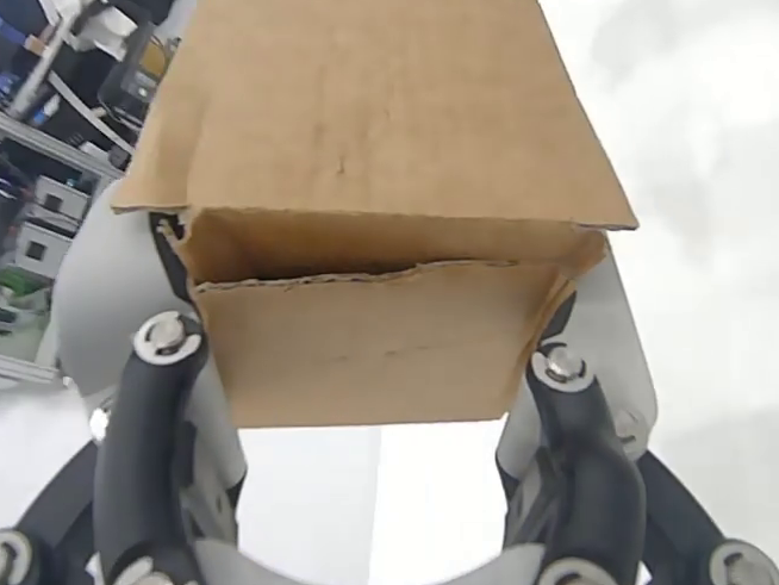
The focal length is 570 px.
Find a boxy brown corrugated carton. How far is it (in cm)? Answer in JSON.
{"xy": [390, 179], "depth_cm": 9.2}
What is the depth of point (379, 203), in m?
0.09
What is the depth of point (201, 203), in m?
0.09
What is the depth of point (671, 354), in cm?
43.1
